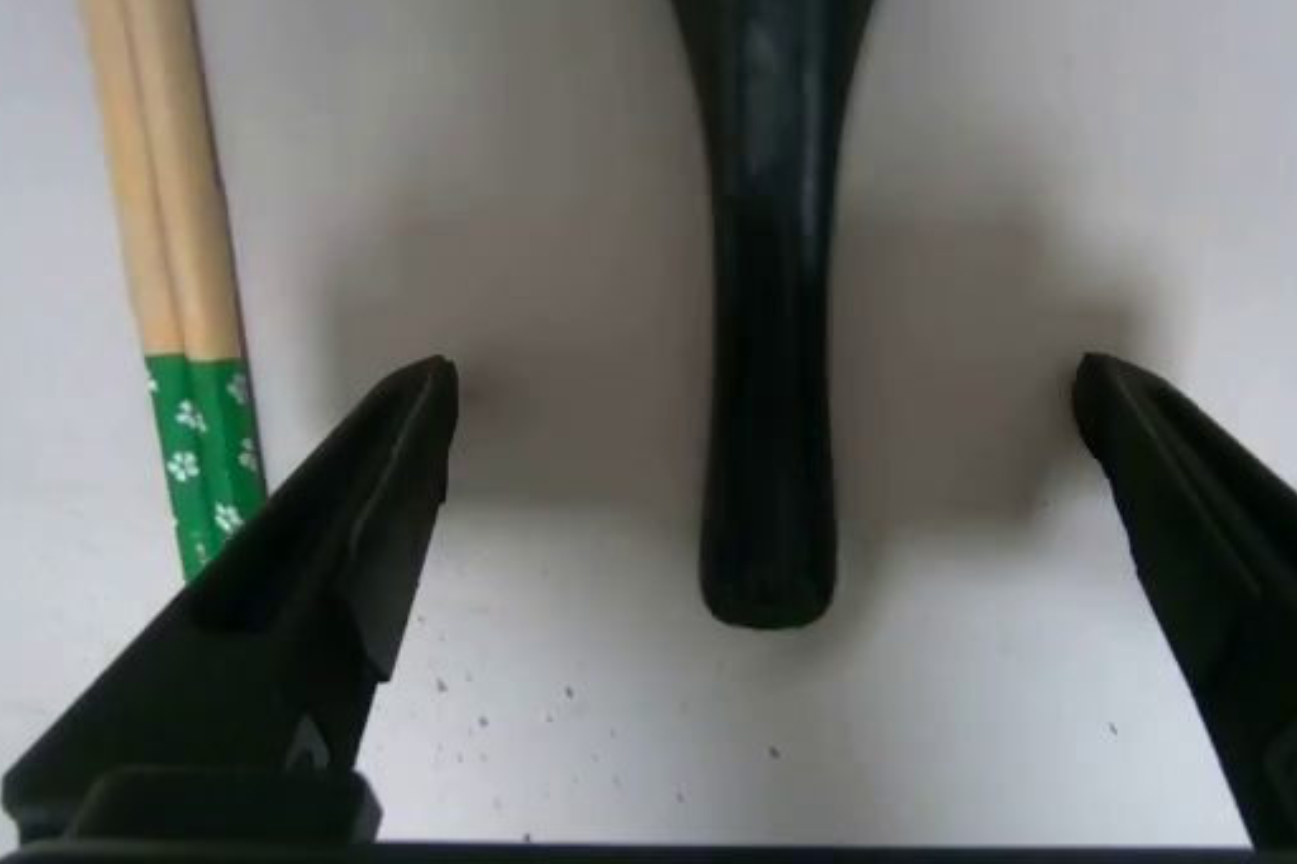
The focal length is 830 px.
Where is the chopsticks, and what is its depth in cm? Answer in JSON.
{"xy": [168, 231], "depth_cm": 11.8}
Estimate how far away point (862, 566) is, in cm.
13.4
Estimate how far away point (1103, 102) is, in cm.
11.6
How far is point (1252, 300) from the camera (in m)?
0.122
